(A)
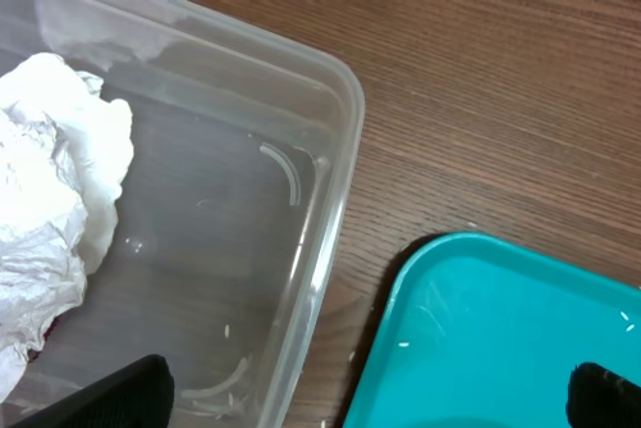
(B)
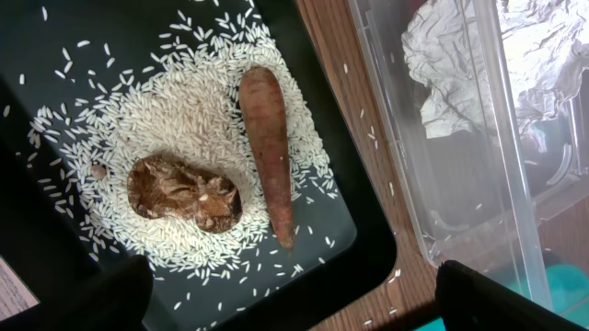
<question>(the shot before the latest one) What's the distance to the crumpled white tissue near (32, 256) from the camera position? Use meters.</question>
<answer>0.179</answer>
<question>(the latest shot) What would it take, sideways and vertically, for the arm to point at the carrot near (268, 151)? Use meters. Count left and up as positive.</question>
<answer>0.016, 0.000</answer>
